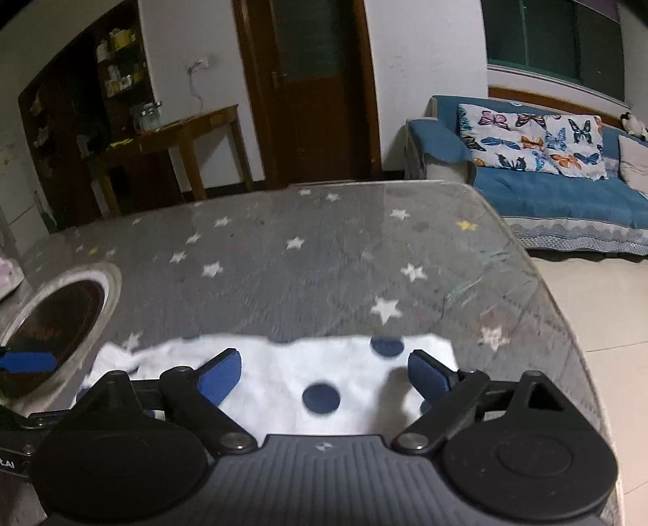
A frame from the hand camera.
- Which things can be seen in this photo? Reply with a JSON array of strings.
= ["gripper", "table", "star-patterned table cover", "spotted cloth", "sofa", "cushions", "door", "wooden side table", "shelves", "window"]
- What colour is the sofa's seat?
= Blue
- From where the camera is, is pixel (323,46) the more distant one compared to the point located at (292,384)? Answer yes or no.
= Yes.
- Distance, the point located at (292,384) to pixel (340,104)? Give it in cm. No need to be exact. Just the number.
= 222
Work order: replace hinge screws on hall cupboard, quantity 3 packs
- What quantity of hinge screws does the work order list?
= 3 packs
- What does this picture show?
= A black robotic gripper faces a table with a grey star-patterned cover and a spotted cloth on it, in a room with a sofa, a door and shelves behind.
